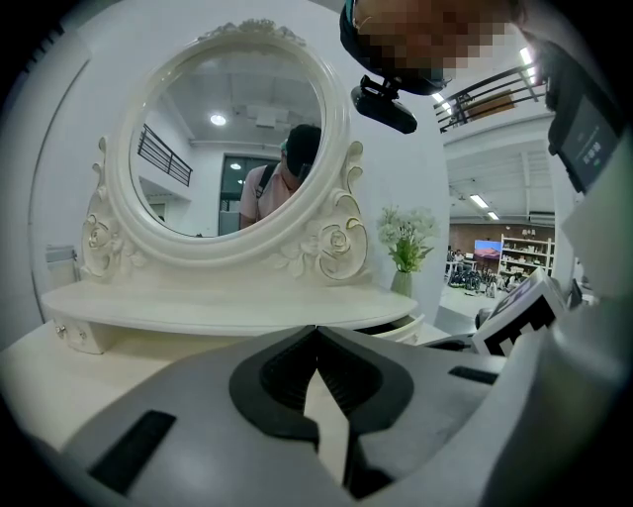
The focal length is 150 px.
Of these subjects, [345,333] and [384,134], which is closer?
[345,333]

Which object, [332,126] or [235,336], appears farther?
[332,126]

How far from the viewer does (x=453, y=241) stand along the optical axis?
4682mm

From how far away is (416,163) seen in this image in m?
0.433

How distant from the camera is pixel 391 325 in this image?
0.207 meters

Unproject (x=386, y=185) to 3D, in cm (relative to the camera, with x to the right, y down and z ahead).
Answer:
(19.9, -19.1, 37.8)

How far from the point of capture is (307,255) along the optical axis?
29.1 cm

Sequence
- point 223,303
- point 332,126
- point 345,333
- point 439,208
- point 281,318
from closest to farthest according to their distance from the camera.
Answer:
point 345,333, point 281,318, point 223,303, point 332,126, point 439,208

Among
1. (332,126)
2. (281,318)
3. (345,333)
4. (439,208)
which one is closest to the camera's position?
(345,333)

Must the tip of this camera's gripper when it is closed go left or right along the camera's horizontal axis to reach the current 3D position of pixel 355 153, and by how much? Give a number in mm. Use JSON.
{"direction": "right", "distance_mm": 81}

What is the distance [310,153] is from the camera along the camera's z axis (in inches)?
10.99

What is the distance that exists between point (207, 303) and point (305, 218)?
0.219 m

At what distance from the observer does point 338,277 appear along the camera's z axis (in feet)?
1.031

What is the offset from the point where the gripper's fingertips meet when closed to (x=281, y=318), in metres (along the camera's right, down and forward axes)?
(-0.052, 0.032, 0.076)

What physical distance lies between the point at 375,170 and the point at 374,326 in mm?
374

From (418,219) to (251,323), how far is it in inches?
12.61

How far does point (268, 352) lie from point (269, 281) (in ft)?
0.709

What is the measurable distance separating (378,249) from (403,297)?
0.144 meters

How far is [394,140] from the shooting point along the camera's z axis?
38.0 cm

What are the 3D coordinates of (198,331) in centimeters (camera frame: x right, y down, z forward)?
(-13.7, 9.1, 13.8)

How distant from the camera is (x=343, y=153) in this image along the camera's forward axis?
0.277 m

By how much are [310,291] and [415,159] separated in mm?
575

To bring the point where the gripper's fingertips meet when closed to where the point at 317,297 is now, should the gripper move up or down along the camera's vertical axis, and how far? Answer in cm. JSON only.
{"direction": "down", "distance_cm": 2.6}

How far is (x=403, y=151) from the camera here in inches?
15.72

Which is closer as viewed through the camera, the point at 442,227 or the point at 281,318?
the point at 281,318

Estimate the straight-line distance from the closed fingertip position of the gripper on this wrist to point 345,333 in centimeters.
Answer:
2.1

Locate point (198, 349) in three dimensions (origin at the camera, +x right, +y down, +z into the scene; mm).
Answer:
(-203, 166, 195)
